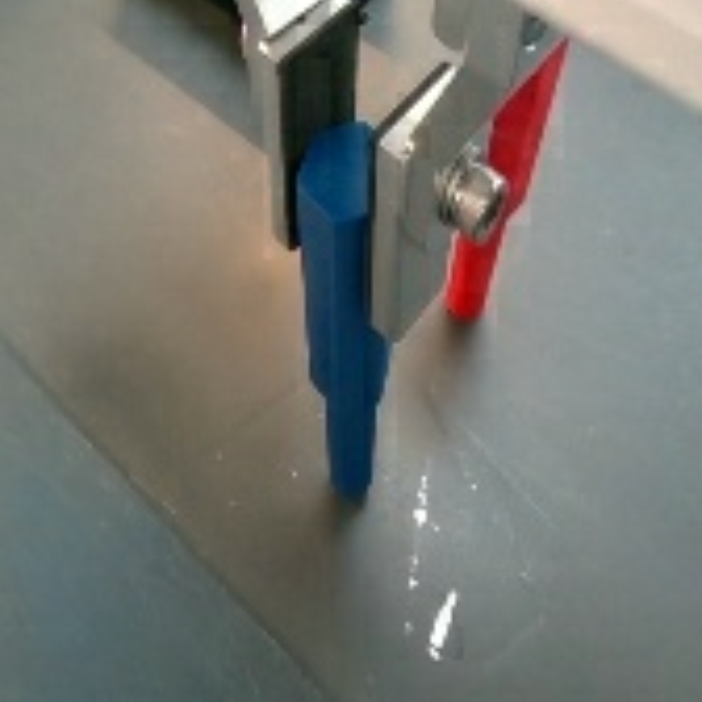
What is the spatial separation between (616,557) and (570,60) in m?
0.18

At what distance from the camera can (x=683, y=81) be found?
0.07 meters

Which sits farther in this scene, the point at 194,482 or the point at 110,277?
the point at 110,277

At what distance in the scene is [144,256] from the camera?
260mm

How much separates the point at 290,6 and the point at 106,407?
0.14 meters

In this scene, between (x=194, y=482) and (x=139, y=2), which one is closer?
(x=194, y=482)

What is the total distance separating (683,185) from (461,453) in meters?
0.14

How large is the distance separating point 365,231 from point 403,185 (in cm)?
1.9

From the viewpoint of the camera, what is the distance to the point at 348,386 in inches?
6.85

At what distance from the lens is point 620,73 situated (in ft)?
1.02

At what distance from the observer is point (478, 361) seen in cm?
24.5

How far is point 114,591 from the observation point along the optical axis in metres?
0.19

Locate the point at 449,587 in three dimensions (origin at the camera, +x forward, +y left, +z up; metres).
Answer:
(0.209, -0.031, -0.057)

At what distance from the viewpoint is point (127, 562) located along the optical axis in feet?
0.64

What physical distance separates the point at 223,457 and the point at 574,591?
0.397ft

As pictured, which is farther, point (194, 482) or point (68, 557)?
point (194, 482)

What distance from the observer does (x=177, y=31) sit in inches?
12.49

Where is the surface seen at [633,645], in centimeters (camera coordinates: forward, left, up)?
(20.3, -8.8, -6.9)

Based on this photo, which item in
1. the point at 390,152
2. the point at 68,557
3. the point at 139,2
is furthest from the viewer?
the point at 139,2

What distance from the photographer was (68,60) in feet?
1.01

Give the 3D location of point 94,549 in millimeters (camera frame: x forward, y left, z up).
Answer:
(196, 80, -46)

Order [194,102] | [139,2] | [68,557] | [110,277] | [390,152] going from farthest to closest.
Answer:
[139,2]
[194,102]
[110,277]
[68,557]
[390,152]

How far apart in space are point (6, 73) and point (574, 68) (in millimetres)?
267
